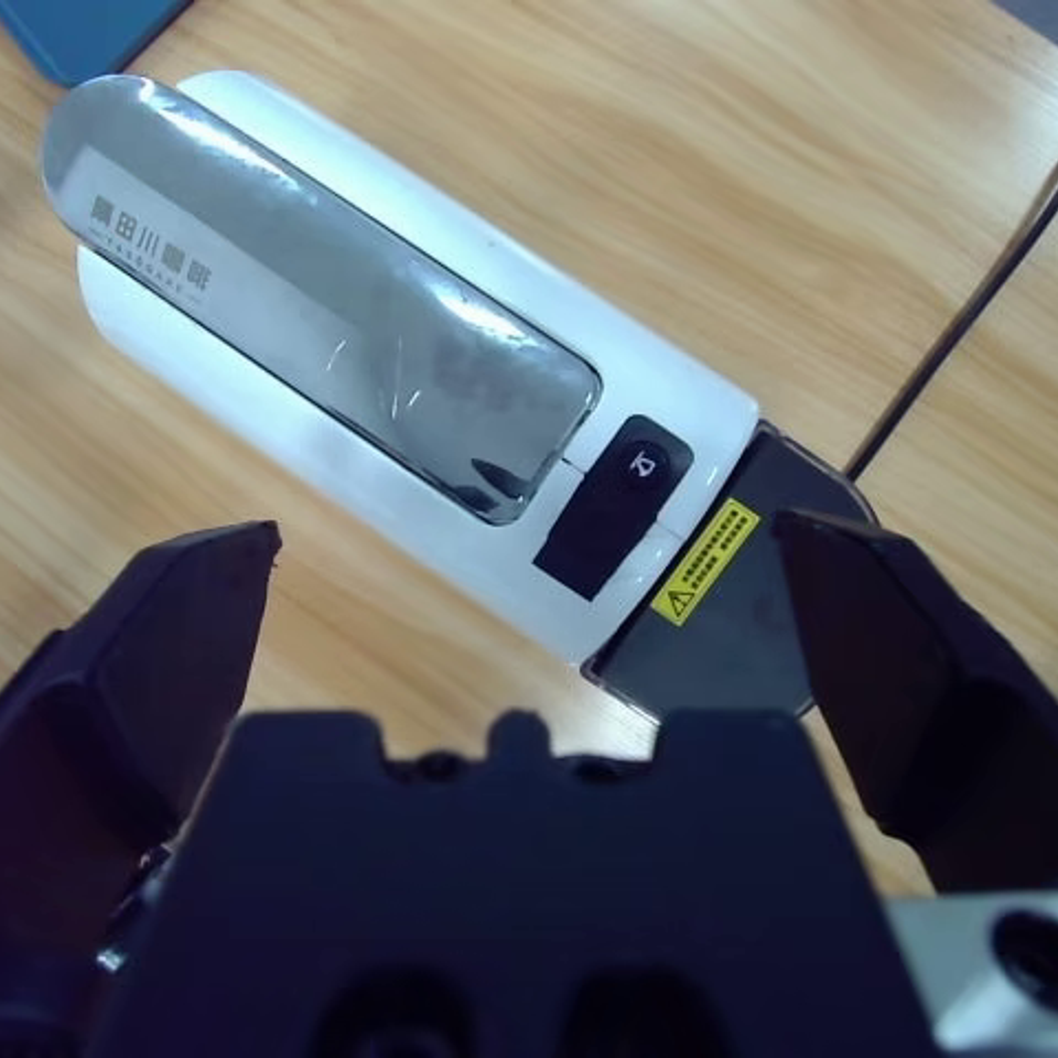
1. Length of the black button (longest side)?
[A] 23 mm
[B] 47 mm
B
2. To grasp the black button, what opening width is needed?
20 mm
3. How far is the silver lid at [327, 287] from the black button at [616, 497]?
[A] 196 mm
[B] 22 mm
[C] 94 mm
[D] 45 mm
C
